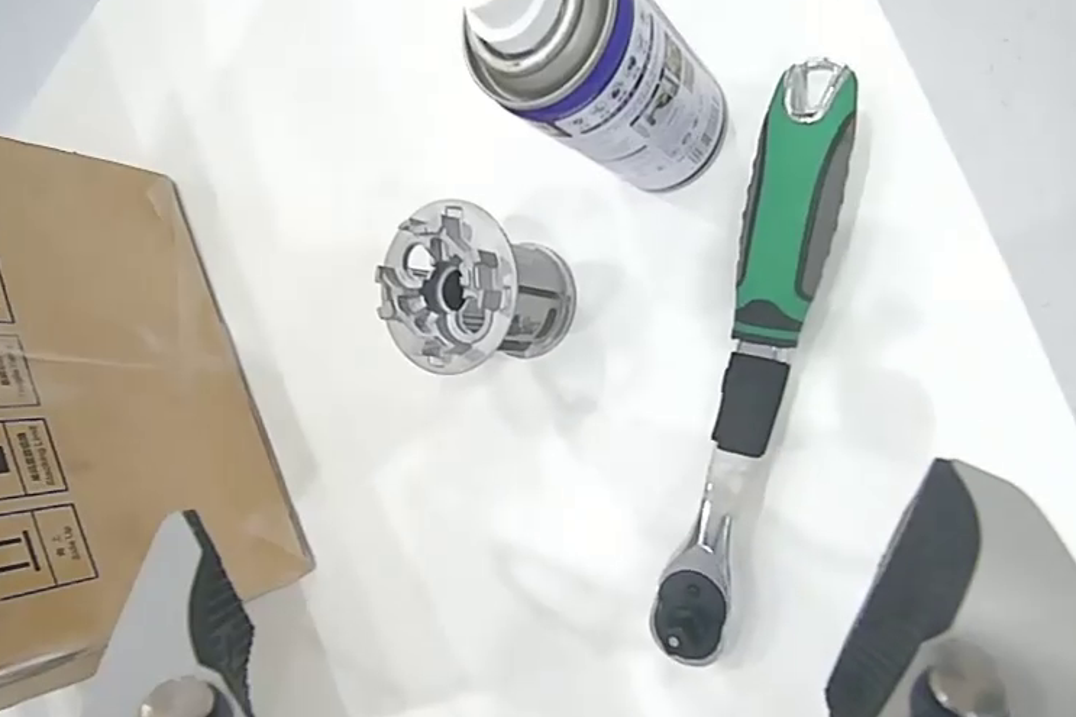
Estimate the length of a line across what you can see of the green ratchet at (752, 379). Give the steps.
Physical span ≈ 20.4 cm
Opposite edges: (688, 664), (825, 59)
Apparent span = √((825 - 688)² + (664 - 59)²) = 620 px
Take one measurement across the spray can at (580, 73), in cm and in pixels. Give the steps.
Physical span ≈ 4.6 cm
Opposite edges: (524, 120), (658, 11)
Apparent span = √((658 - 524)² + (120 - 11)²) = 173 px
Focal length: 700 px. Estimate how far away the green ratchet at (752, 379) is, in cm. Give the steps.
Depth = focal length × physical span / apparent span = 700 × 20.4 / 620 = 23.0 cm
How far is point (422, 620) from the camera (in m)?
0.340
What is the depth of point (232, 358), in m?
0.369
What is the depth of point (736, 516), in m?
0.258
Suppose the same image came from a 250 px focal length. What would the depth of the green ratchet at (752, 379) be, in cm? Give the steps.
Depth = focal length × physical span / apparent span = 250 × 20.4 / 620 = 8.2 cm
